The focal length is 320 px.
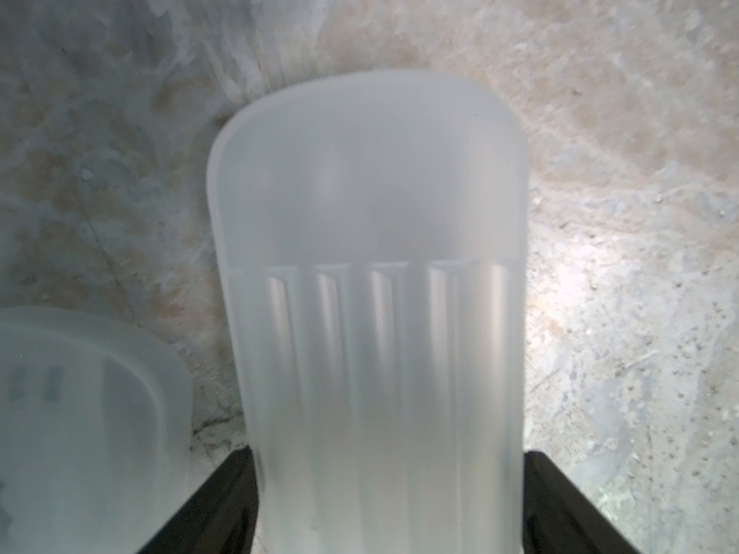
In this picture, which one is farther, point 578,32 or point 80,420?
point 80,420

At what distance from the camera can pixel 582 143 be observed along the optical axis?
0.307 ft

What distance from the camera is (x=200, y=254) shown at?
0.102 metres

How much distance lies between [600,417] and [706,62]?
0.107m

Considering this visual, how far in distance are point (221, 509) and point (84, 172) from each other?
0.314 ft

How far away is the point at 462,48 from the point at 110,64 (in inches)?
3.85

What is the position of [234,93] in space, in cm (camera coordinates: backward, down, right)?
(-9.4, -4.8, -3.7)

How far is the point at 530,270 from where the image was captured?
0.099 meters

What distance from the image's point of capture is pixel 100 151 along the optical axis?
9.9 cm

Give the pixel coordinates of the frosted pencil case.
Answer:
(366, 299)

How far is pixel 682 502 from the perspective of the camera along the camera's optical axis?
0.112 metres

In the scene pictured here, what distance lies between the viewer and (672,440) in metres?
0.108

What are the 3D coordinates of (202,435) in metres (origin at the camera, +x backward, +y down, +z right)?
(-0.113, 0.050, -0.056)

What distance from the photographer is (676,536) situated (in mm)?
115

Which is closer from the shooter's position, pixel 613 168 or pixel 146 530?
pixel 613 168

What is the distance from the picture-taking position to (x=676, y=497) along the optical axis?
11.2 cm
